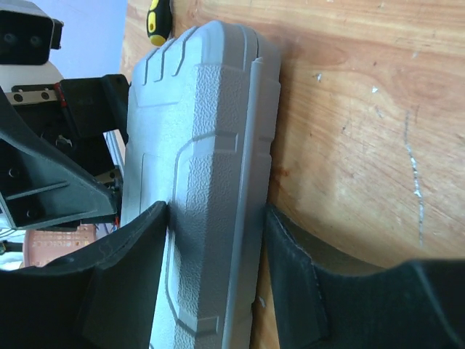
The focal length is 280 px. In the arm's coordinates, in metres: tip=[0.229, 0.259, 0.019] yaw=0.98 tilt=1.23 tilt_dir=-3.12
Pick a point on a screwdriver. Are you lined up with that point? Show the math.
Screwdriver: at (158, 14)
Where the gripper would land if lowered vertically: (218, 209)
Offset right in the picture: about -0.161 m
Offset up in the picture: about 0.188 m
Picture right, in the arm's axes = (cos(yaw), sin(yaw)) = (cos(0.98), sin(0.98)) = (0.557, 0.830)
Picture up, in the arm's axes = (-sin(yaw), cos(yaw)) = (-0.830, 0.557)
Move = offset right * picture right + offset up * picture up = -0.161 * (0.557, 0.830) + 0.188 * (-0.830, 0.557) = (-0.246, -0.029) m
Target = tip + move = (0.229, 0.259) + (-0.246, -0.029) = (-0.017, 0.230) m
Distance to move = sqrt((-0.246)^2 + (-0.029)^2) = 0.248 m
Lined up (within 0.02 m)? 0.248 >= 0.02, so no
